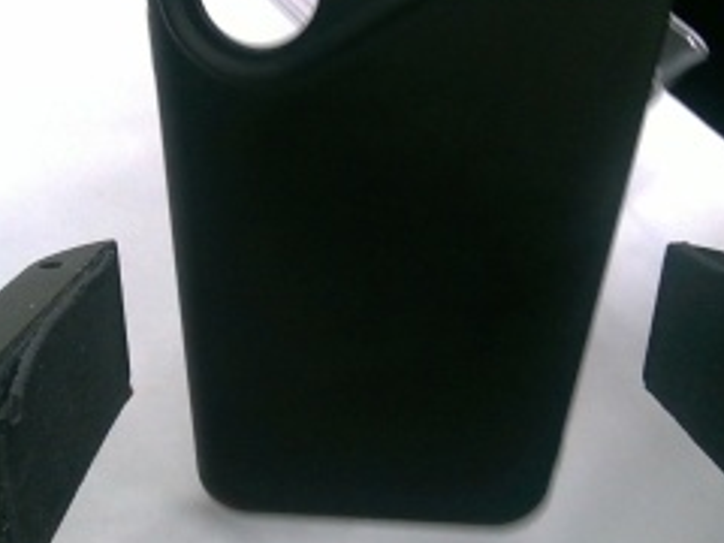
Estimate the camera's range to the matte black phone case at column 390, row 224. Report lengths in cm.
10.9
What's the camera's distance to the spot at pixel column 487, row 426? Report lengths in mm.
131
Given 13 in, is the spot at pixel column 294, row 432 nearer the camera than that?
Yes.
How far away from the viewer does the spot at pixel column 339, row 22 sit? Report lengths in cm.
9.3
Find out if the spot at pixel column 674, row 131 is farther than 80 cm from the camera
No.
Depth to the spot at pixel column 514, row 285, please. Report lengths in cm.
11.5
